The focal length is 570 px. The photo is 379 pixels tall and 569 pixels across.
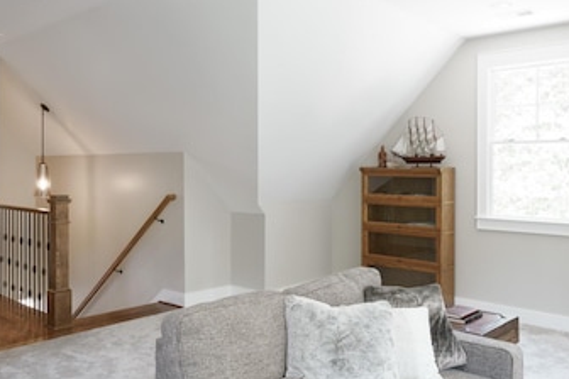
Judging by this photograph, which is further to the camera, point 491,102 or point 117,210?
point 117,210

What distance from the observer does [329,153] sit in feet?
18.7

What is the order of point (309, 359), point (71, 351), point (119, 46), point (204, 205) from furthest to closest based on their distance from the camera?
point (204, 205) > point (119, 46) > point (71, 351) > point (309, 359)

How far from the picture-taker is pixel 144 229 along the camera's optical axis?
5962 mm

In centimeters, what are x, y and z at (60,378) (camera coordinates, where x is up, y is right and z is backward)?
(-123, -147, -359)

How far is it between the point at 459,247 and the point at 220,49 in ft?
9.77

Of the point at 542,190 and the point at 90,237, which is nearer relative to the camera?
the point at 542,190

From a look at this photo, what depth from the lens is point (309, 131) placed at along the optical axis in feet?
17.2

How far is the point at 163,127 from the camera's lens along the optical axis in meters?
5.58

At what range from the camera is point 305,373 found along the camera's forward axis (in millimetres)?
2189

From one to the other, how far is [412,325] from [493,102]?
351cm

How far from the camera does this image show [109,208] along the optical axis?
6.65m

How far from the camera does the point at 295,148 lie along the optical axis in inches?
209

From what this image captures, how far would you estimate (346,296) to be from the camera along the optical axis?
2.71 metres

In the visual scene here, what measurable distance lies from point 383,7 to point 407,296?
2610mm

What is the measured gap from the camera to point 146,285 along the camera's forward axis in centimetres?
618

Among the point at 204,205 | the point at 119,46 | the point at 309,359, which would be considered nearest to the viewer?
the point at 309,359

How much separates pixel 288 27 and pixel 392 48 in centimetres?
119

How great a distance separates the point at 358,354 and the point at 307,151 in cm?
339

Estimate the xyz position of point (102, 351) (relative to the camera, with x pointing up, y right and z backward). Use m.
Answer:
(-1.21, -1.37, -4.16)

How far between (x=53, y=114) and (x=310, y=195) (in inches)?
124

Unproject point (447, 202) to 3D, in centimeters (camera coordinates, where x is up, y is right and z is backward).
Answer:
(-13, 154, -549)

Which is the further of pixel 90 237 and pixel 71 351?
pixel 90 237
